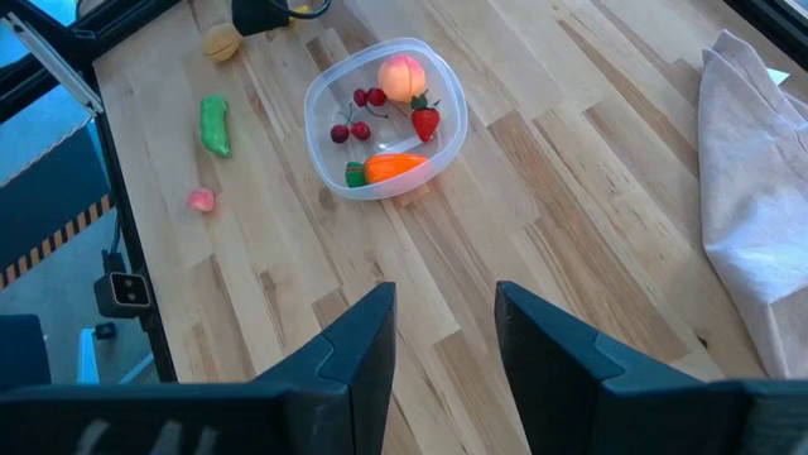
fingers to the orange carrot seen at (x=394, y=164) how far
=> 0.343 metres
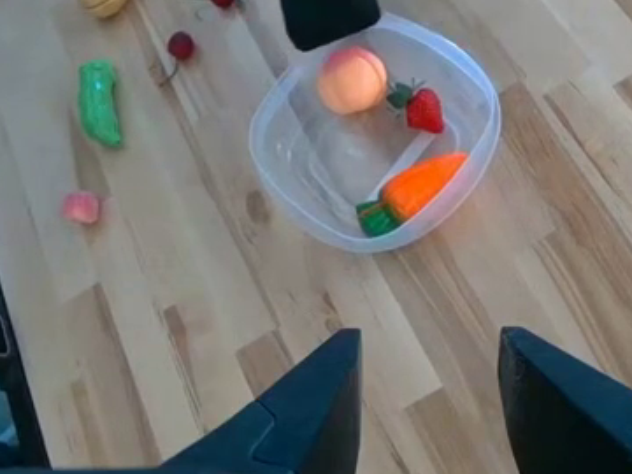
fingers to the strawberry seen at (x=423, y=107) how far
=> 0.358 metres
